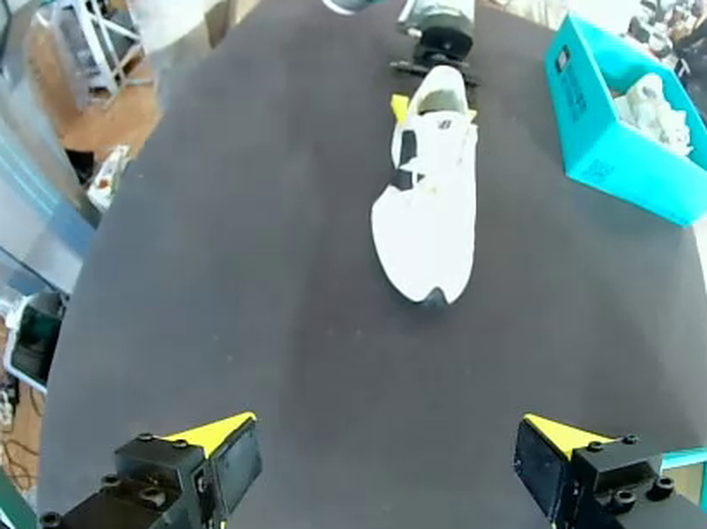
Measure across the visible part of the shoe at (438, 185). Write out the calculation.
True span ≈ 9.1 cm
Endpoints: (391, 184), (475, 186)
Span in the image = √((475 - 391)² + (186 - 184)²) = 84 px
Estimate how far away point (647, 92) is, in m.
0.514
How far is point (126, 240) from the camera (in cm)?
37.1
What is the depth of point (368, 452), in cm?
33.5
